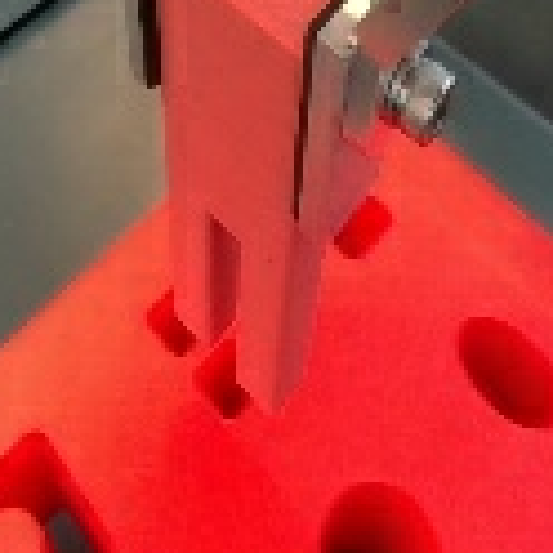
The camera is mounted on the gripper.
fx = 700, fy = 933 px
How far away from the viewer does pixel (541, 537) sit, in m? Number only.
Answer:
0.215
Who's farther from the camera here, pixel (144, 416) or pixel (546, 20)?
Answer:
pixel (546, 20)
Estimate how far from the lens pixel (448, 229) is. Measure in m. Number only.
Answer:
0.265
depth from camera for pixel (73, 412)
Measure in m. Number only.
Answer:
0.220
